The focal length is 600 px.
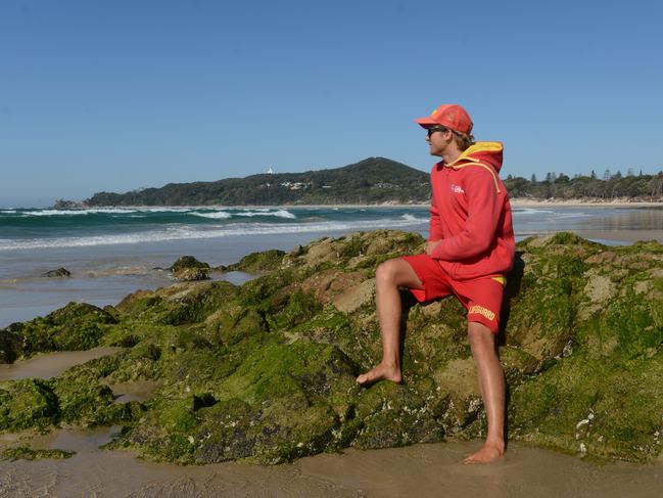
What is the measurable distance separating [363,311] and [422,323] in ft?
1.94

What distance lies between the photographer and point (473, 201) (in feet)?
14.8

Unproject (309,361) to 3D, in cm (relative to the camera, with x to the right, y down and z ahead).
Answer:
(-18, 91, 483)

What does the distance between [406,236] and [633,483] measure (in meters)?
7.84

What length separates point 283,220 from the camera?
64.0 meters

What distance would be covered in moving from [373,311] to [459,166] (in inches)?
59.1

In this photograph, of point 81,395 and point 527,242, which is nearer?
point 81,395

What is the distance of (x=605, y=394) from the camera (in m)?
4.33

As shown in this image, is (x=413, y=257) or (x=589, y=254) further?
(x=589, y=254)

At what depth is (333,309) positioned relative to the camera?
18.5 feet

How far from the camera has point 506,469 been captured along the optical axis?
3.99m

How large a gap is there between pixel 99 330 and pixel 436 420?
5450 millimetres

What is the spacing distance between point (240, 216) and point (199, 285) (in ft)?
217

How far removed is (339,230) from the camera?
132 feet

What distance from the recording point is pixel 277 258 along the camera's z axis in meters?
17.9

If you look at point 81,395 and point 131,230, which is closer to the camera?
point 81,395

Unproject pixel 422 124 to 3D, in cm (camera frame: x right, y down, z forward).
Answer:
(75, -102, 491)

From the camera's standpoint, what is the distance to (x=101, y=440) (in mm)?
4791

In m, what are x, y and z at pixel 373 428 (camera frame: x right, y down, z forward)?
(0.31, 1.34, 4.46)

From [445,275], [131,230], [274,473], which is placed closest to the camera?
[274,473]

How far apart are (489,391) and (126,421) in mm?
3023

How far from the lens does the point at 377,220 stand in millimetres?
61121

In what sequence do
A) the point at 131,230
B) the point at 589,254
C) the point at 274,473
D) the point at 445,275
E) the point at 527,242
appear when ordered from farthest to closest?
the point at 131,230, the point at 527,242, the point at 589,254, the point at 445,275, the point at 274,473
